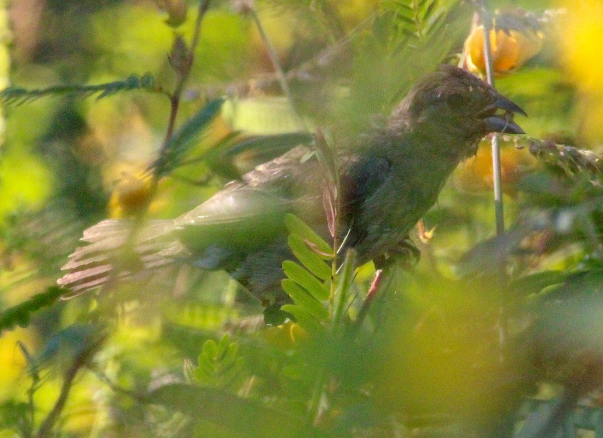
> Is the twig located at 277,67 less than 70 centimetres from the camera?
Yep.
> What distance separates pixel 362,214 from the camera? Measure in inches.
That's 15.0 inches.
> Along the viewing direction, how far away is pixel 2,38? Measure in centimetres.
36.7 centimetres, roughly.
